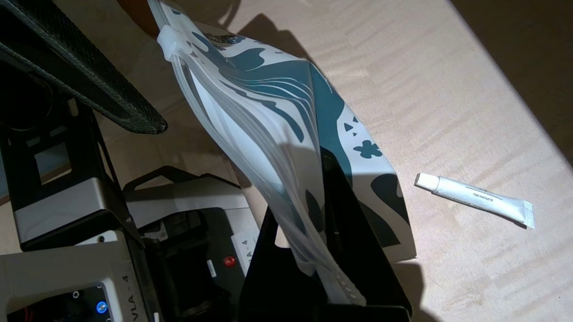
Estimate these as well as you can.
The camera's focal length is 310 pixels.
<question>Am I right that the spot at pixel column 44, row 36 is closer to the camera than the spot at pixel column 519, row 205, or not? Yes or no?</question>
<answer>Yes</answer>
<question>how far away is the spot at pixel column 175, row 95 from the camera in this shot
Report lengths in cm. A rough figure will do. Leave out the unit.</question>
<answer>117</answer>
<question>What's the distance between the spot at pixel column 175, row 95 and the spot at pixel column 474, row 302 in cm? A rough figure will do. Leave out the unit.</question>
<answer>116</answer>
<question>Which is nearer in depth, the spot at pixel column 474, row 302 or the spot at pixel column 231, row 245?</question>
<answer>spot at pixel column 474, row 302</answer>
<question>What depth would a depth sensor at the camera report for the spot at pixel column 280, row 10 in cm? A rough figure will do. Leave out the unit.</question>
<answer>27</answer>
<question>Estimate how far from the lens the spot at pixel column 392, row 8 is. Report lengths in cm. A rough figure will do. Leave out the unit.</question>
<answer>25</answer>
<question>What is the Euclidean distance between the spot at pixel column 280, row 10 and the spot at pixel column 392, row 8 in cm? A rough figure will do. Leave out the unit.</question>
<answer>9</answer>
